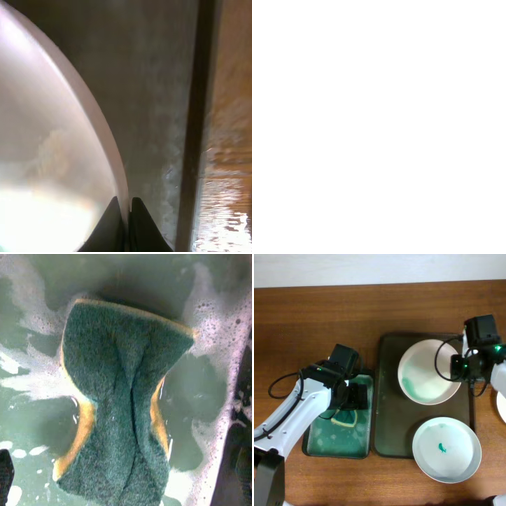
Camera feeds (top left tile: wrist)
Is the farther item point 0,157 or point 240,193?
point 240,193

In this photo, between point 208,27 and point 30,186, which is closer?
point 30,186

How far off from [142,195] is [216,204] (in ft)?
0.217

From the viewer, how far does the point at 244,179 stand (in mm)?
197

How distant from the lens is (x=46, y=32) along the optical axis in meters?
0.192

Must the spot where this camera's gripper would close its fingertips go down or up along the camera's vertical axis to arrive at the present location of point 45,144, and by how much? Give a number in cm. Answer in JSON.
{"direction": "up", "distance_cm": 2.5}

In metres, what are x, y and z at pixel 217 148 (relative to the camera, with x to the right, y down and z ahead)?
(0.079, 0.020, 0.196)

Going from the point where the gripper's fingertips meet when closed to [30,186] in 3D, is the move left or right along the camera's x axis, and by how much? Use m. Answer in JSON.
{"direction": "left", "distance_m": 0.054}

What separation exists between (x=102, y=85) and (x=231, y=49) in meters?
0.112

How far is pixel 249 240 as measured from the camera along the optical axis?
20.3cm

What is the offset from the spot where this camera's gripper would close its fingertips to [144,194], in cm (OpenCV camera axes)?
(1.7, 2.7, 10.8)

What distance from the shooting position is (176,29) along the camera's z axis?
0.188 m

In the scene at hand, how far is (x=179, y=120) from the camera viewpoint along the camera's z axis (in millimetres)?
195

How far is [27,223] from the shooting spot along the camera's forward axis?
0.444 ft

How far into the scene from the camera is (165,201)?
20.3 cm

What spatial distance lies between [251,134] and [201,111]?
4.7 cm

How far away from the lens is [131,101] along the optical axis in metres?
0.196

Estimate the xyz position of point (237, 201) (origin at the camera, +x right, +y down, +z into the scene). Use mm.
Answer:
(98, 67, 200)

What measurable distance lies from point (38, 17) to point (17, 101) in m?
0.111

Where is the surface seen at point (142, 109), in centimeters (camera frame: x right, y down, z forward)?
(1.4, -1.4, 19.6)

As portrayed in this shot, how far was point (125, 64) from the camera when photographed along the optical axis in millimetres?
193

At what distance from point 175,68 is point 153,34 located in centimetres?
3.4

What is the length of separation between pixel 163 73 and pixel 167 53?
17 millimetres

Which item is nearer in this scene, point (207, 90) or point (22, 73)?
point (22, 73)

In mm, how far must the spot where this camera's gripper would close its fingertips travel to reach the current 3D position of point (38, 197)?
60
